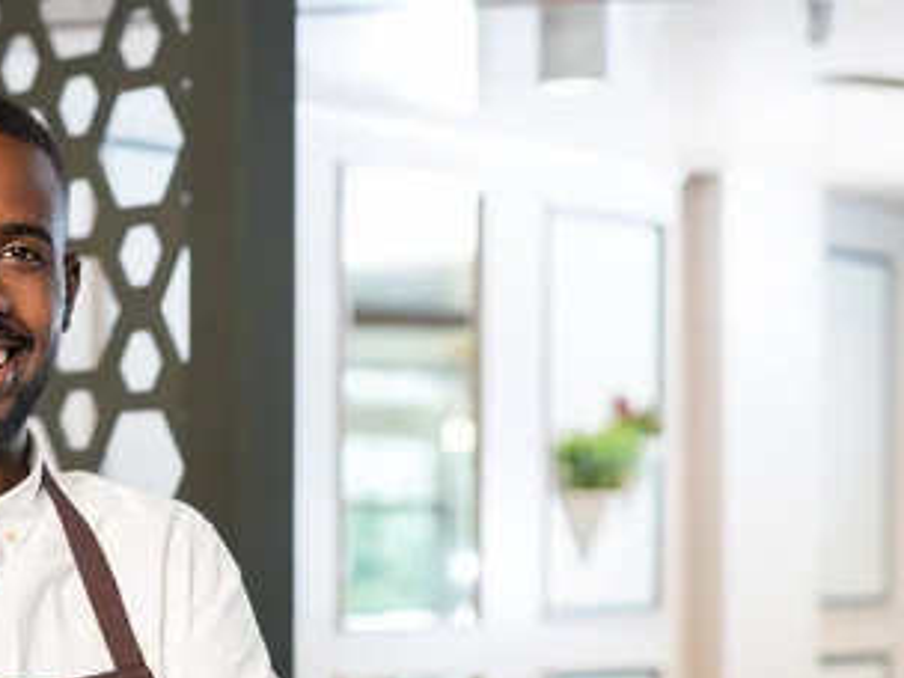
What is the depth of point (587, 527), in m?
7.230
